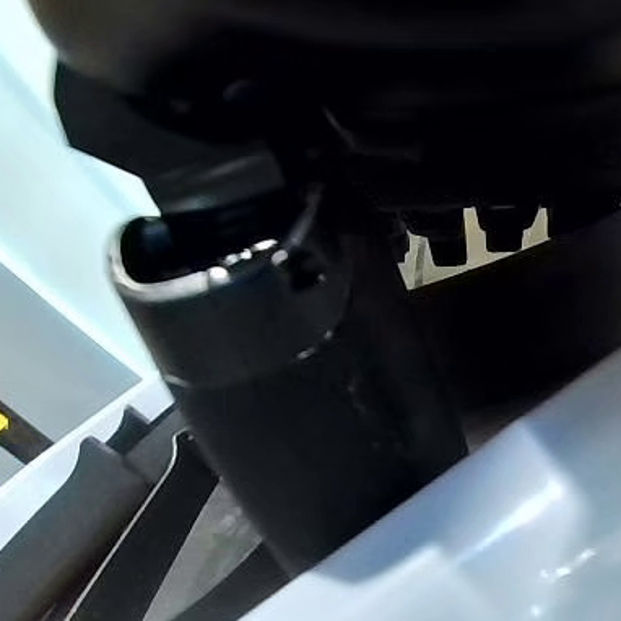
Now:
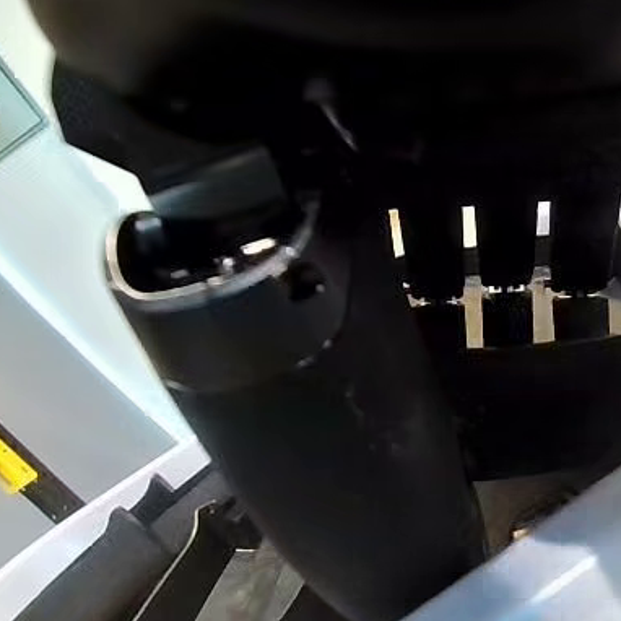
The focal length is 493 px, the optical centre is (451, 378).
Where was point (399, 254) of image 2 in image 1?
hidden
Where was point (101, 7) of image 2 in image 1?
on the gripper
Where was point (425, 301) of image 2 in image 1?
hidden
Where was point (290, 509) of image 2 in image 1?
on the gripper
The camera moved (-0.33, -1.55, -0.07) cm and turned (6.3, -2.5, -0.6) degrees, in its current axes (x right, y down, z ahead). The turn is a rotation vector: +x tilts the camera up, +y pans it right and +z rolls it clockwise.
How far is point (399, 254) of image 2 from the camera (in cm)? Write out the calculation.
Match in image 1: hidden, so can't triangulate
Depth ≈ 11.9 cm
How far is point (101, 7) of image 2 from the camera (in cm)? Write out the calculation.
Match in image 1: it moves with the camera, so can't triangulate
Depth ≈ 4.6 cm
